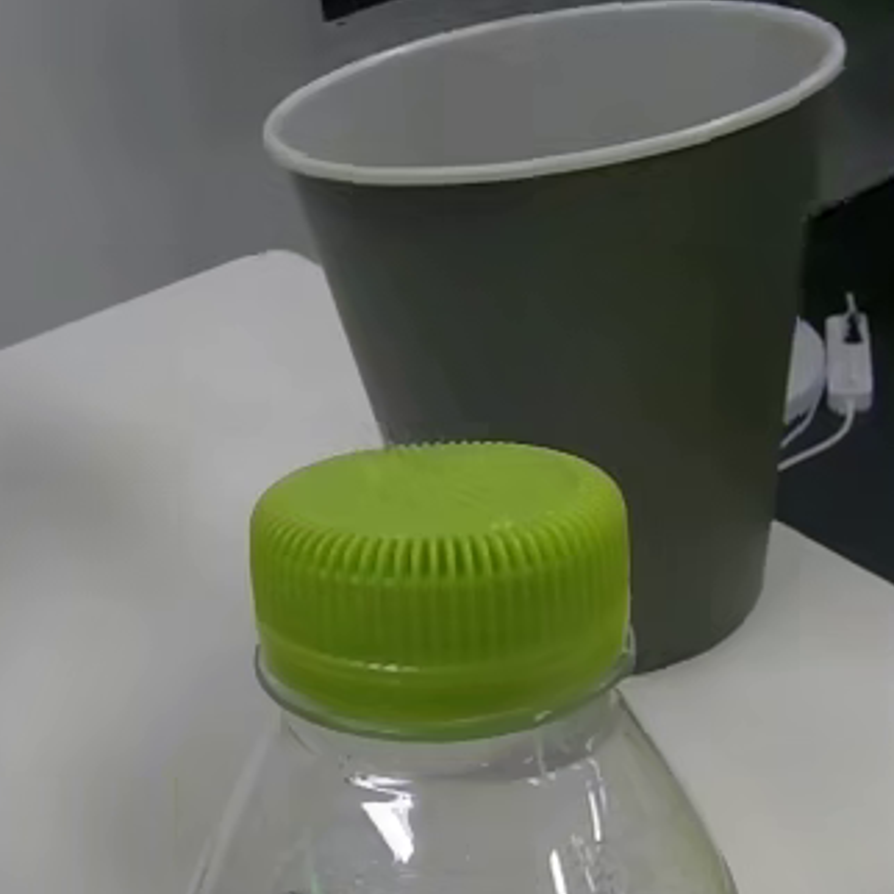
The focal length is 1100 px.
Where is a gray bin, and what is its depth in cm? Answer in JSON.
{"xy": [626, 245], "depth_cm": 33.4}
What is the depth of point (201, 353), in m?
0.81
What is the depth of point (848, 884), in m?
0.38
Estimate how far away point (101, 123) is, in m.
1.62
